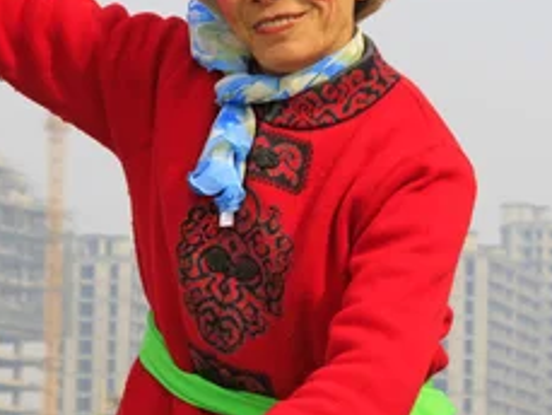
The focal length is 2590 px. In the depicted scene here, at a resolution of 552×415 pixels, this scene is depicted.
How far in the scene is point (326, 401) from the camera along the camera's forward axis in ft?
12.2

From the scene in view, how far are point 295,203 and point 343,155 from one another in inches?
4.3

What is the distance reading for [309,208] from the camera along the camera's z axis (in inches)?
157

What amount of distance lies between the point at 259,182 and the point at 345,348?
0.35 m

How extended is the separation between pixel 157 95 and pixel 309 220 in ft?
1.34

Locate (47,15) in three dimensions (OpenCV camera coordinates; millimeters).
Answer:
(-382, -320, 4317)

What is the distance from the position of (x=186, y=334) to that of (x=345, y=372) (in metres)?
0.40

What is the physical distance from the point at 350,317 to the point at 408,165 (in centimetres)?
31

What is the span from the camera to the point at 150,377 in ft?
13.7

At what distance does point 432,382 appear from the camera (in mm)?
4269

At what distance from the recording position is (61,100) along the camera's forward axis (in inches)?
172

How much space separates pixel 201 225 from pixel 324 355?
29 centimetres

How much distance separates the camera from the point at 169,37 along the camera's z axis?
14.1 feet

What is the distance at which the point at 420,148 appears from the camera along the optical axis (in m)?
4.05

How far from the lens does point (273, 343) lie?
13.0 feet

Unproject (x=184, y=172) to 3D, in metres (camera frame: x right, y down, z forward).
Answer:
(-0.15, -0.06, 4.10)

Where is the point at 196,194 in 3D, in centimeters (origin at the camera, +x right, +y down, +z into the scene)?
(-12, -2, 406)

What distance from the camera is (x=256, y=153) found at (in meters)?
4.06
